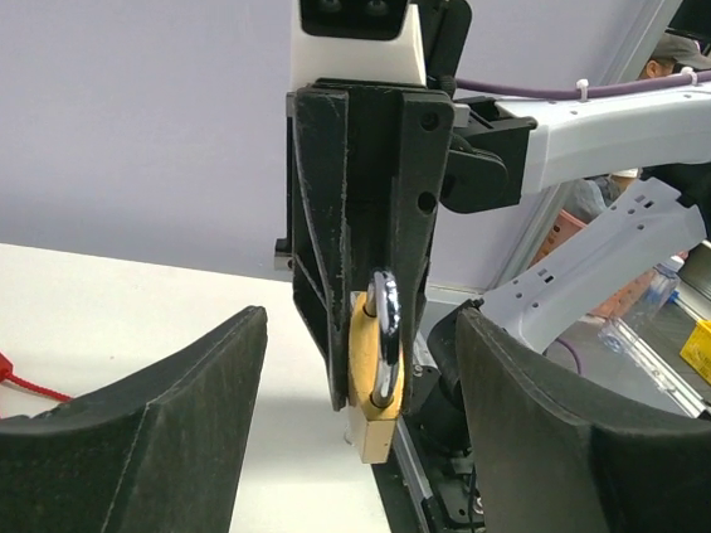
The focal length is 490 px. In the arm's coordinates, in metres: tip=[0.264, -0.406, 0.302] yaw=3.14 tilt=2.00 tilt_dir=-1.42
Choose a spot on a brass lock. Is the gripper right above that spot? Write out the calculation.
Brass lock: pixel (376, 416)
Going straight down, the gripper lands at: (357, 315)
Error right in the picture ≈ 0.013 m
Error up in the picture ≈ -0.017 m
Picture right, in the arm's axes = (cos(yaw), sin(yaw)) = (cos(3.14), sin(3.14)) = (-1.000, 0.002)
Picture up, in the arm's axes = (-sin(yaw), cos(yaw)) = (-0.002, -1.000)
Move = error right * picture right + error up * picture up = 0.013 * (-1.000, 0.002) + (-0.017) * (-0.002, -1.000) = (-0.013, 0.017) m
Goal = tip + move = (0.264, -0.406) + (-0.013, 0.017) = (0.251, -0.389) m
Distance to move = sqrt((-0.013)^2 + 0.017^2) = 0.021 m
Lined up (within 0.02 m)? 0.021 >= 0.02, so no
